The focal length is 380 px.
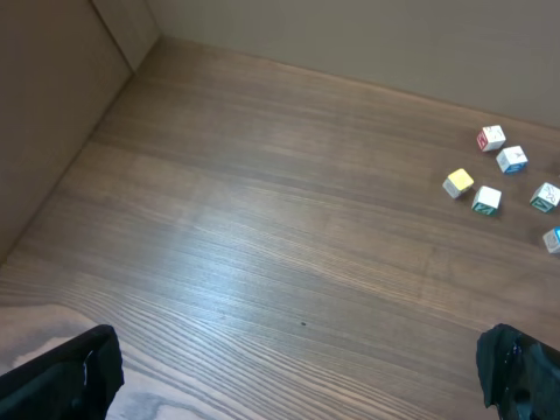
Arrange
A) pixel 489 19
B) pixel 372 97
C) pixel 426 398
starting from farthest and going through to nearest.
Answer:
pixel 372 97, pixel 489 19, pixel 426 398

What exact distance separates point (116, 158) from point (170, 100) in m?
0.15

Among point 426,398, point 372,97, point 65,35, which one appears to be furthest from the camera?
point 372,97

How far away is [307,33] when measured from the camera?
0.67m

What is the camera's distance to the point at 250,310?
549 millimetres

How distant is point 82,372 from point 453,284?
54.5cm

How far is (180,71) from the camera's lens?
773 mm

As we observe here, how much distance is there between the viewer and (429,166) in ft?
2.05

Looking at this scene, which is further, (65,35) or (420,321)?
(65,35)

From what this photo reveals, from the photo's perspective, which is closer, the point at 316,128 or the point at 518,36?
the point at 518,36

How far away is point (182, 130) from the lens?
70.7 centimetres

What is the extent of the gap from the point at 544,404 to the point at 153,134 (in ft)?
2.36

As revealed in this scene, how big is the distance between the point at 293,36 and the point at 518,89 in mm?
395

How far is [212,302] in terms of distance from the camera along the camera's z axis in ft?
1.84

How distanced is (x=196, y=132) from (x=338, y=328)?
424mm

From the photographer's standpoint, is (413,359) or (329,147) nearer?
(413,359)

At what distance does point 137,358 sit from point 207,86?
496 millimetres

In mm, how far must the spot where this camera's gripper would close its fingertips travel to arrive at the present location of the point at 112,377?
47

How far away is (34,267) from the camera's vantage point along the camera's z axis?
2.023 ft

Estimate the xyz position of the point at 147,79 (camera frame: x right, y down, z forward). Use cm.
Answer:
(-26.2, -25.9, 77.2)

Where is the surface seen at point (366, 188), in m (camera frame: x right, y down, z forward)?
(0.144, -0.036, 0.617)

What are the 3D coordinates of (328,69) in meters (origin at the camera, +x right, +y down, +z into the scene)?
(0.093, -0.269, 0.720)

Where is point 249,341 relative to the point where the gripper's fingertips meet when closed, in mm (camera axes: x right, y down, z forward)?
(-48, 149, 436)

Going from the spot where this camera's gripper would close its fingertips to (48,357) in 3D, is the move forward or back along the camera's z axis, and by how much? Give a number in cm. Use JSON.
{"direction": "back", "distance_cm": 1.8}

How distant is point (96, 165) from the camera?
69.2 centimetres

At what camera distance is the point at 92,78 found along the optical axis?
2.266 feet

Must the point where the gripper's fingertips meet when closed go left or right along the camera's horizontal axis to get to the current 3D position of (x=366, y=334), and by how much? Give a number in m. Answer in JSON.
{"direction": "right", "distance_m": 0.115}
